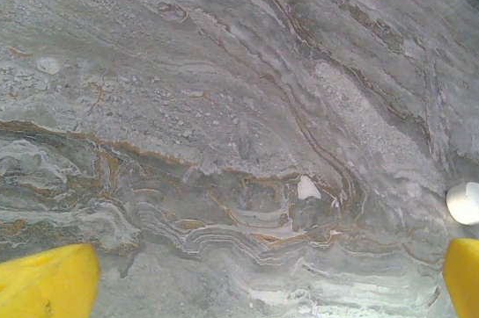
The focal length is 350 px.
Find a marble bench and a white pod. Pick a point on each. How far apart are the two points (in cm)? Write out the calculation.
Marble bench: pixel (198, 25), depth ≈ 25.4 cm
White pod: pixel (471, 203), depth ≈ 32.8 cm
Difference in the image plane ≈ 28.8 cm
Depth difference = 32.8 - 25.4 = 7.4 cm
Total distance = sqrt(difference in the image plane^2 + depth difference^2) = sqrt(28.8^2 + 7.4^2) = 29.7 cm
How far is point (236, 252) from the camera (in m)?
0.20
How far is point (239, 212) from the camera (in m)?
0.21
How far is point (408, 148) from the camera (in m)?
0.35
